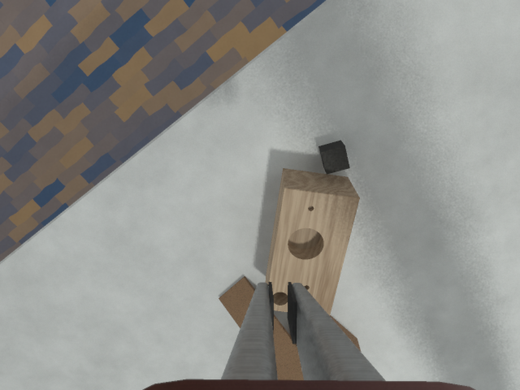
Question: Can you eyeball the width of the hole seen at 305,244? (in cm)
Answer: 3.0

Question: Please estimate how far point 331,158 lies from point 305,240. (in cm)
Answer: 7.6

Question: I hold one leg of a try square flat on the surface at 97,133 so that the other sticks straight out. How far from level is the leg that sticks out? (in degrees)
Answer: 90

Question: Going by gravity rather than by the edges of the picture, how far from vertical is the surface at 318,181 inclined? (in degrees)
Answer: 0

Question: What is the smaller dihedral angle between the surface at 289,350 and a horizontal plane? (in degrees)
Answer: 27

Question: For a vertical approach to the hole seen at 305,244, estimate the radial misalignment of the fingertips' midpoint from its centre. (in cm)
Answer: 5.0

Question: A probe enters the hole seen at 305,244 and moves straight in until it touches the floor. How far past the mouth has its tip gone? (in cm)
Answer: 1.8

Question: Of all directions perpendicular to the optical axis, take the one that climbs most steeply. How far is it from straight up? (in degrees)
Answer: 68

